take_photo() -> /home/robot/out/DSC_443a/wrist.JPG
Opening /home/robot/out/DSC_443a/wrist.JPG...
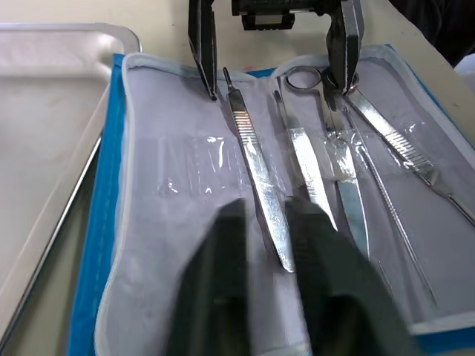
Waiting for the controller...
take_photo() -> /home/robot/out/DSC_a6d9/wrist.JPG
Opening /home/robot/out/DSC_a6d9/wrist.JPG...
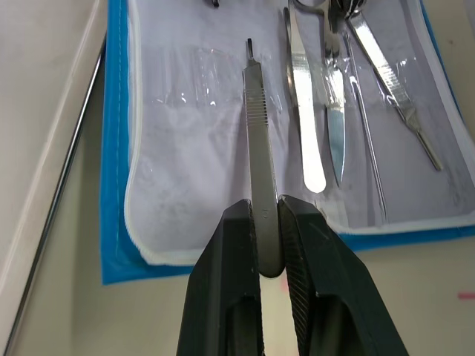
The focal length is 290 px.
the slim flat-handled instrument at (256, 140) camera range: 0.119m
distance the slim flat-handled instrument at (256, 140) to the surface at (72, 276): 0.103m
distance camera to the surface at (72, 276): 0.131m
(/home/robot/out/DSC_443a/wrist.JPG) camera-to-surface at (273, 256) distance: 0.105m
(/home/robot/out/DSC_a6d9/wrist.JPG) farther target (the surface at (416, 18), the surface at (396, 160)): the surface at (416, 18)
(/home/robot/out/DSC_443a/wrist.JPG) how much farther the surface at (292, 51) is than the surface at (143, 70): 0.043m
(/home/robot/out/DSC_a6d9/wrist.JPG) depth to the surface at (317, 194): 0.140m
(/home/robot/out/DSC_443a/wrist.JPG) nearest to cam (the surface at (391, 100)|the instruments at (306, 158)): the instruments at (306, 158)
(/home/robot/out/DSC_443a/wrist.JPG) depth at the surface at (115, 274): 0.099m
